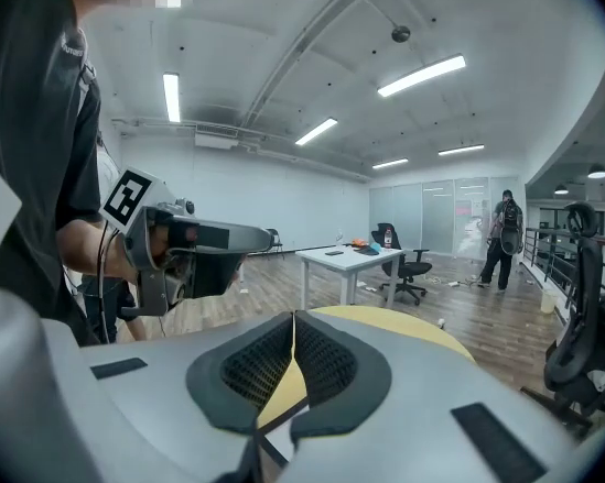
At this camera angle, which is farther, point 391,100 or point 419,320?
point 391,100

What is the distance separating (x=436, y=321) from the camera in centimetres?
150.8

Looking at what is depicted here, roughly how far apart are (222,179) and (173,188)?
121.2 cm

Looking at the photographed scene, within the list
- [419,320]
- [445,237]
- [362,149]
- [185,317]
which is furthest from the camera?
[362,149]

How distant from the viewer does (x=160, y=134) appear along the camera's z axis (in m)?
2.716

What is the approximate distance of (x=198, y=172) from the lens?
11.282 ft

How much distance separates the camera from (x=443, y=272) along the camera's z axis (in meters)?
3.001

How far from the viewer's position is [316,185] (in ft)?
17.673

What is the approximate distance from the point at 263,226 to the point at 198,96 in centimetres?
344.8

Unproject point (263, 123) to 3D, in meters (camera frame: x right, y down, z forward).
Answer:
(-1.030, -3.191, 3.805)

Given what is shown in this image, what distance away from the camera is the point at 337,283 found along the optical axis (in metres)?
2.792

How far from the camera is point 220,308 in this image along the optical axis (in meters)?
1.853

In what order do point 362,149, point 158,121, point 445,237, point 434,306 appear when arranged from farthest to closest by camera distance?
1. point 362,149
2. point 445,237
3. point 158,121
4. point 434,306

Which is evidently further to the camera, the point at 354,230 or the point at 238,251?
the point at 354,230

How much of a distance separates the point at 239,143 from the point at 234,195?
1.314 metres

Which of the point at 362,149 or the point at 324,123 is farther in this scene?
the point at 362,149

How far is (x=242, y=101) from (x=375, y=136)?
4.098 meters

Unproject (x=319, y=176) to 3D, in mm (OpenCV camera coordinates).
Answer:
(576, -2213, 5395)

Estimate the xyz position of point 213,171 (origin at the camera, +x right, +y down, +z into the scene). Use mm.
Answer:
(-2245, -1756, 3632)

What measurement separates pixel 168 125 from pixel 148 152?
83.9cm

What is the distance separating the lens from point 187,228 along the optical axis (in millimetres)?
142

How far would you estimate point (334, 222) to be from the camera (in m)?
5.923

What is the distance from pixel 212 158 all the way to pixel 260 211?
1902 mm
